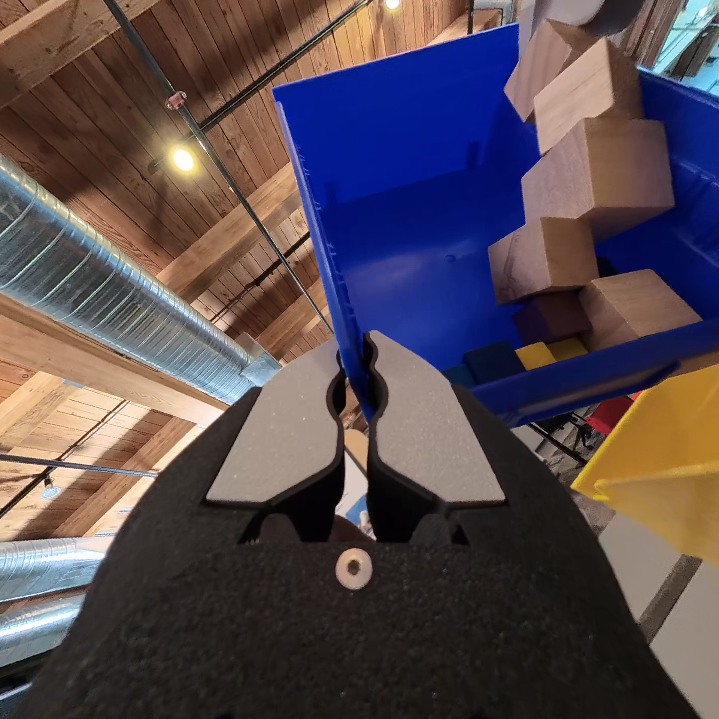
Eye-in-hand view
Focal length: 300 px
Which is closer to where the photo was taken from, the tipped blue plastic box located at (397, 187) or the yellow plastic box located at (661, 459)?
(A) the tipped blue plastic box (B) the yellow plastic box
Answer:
B
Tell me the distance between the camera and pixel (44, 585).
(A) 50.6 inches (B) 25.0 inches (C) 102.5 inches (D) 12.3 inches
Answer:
C
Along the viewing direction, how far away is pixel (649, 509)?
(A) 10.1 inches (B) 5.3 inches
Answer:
B
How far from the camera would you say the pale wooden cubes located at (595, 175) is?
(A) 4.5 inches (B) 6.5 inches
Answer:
B
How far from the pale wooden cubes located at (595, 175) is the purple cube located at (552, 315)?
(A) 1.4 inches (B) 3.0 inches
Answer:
B
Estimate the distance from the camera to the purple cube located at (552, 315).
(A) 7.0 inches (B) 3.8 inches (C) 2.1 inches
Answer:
A
